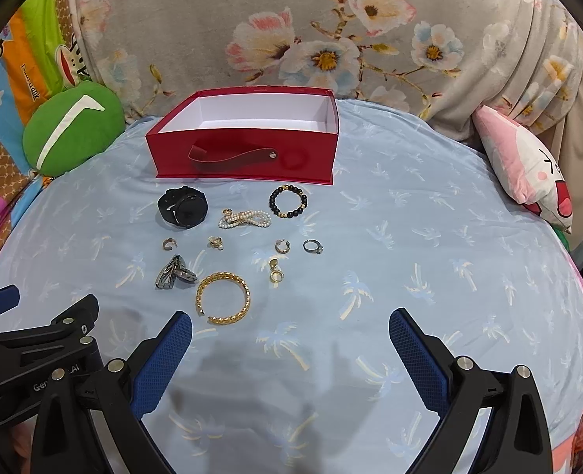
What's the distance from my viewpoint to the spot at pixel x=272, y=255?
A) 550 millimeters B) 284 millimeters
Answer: B) 284 millimeters
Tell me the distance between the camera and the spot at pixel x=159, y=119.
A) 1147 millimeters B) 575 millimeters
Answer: B) 575 millimeters
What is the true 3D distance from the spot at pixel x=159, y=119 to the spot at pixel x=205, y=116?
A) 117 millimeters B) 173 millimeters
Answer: B) 173 millimeters
